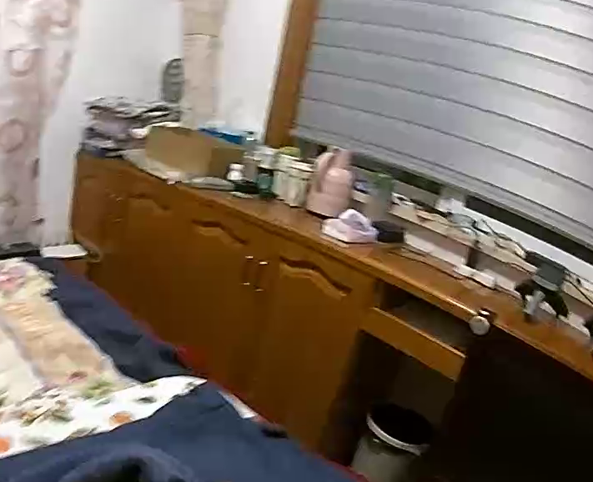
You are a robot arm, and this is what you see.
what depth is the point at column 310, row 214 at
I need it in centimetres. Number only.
166.8
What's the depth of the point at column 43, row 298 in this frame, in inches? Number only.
44.8
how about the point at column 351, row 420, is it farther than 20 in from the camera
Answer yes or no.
Yes.
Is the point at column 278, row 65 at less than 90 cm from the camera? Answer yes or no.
No.
